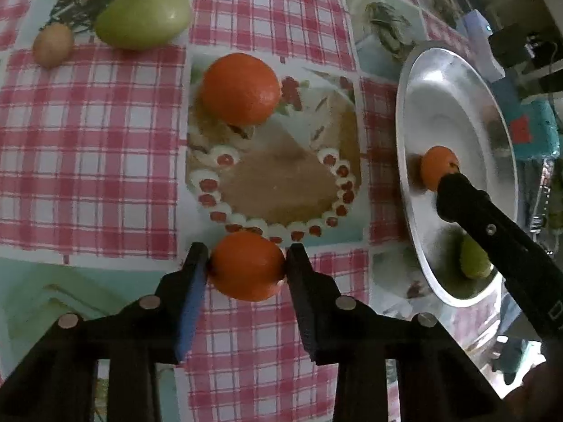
Question: To drag the orange at pixel [245, 263] away from the green fruit at pixel [149, 13], should I pull it leftward in the picture?
(A) yes
(B) no
Answer: (B)

Question: If the green fruit at pixel [149, 13] were knocked directly away from the orange at pixel [245, 263], would it slide toward the left or right edge of the picture?
(A) left
(B) right
Answer: (A)

Question: Would a person facing the camera need to reach to their right to get the wide metal bowl at pixel [445, 104]?
(A) no
(B) yes
Answer: (A)

